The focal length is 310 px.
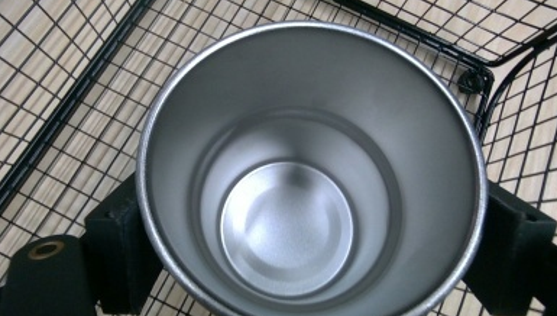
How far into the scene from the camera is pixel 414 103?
8.0 cm

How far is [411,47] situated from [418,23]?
21mm

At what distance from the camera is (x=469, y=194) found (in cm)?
6.9

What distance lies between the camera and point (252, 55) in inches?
3.15

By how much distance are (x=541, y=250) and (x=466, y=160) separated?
22 millimetres

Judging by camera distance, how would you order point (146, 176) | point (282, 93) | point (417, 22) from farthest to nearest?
1. point (417, 22)
2. point (282, 93)
3. point (146, 176)

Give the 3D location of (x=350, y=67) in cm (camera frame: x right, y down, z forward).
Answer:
(1.9, -2.4, 8.4)

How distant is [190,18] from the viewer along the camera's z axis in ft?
0.59

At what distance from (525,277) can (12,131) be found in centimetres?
21.2

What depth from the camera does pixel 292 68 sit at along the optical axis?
0.285 ft

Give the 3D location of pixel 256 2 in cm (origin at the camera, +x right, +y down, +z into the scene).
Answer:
(-1.3, -9.5, 18.8)

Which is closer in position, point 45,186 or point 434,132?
point 434,132

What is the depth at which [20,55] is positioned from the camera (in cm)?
16.6

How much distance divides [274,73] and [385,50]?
0.097 ft

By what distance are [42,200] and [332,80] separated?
6.00 inches

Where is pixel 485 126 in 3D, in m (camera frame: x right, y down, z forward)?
(0.116, -0.018, 0.177)

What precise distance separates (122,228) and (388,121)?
7.2 cm

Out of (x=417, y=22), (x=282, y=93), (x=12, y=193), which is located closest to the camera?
(x=282, y=93)

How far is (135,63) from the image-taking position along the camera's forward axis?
0.17 meters

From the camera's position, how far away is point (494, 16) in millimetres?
206

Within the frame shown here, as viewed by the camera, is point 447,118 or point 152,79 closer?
point 447,118

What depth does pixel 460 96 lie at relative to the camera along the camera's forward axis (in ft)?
0.61

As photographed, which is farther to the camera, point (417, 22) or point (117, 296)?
point (417, 22)
